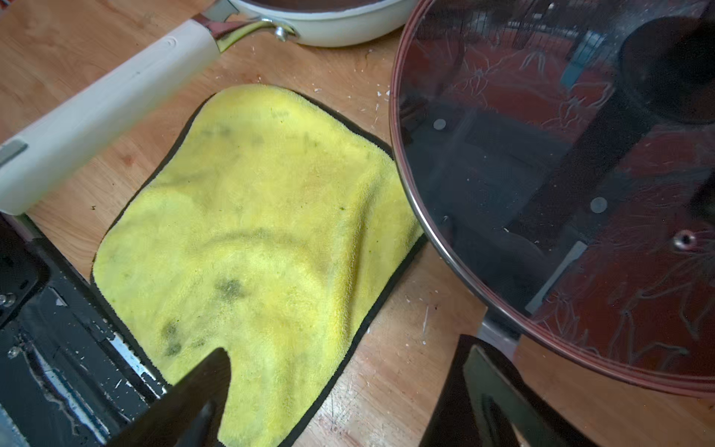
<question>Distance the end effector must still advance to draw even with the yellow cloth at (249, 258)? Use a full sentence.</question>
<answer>In the gripper's forward direction, the gap from the tips to the yellow cloth measures 143 mm.</answer>
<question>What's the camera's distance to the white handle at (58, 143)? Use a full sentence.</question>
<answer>Looking through the camera, the white handle is about 158 mm away.</answer>
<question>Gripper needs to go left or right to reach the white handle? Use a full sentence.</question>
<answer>For alignment with the white handle, the direction of travel is left.</answer>
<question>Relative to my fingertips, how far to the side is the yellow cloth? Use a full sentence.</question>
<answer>The left-right offset of the yellow cloth with respect to the end effector is 102 mm to the left.</answer>
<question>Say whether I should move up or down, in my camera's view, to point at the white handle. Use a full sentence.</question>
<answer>Per the wrist feed, pointing the jaws at the white handle needs a move up.</answer>
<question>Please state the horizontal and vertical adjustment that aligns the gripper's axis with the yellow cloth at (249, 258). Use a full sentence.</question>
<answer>To line the gripper up with the yellow cloth at (249, 258) in its own frame, it should move 102 mm to the left and 57 mm down.</answer>
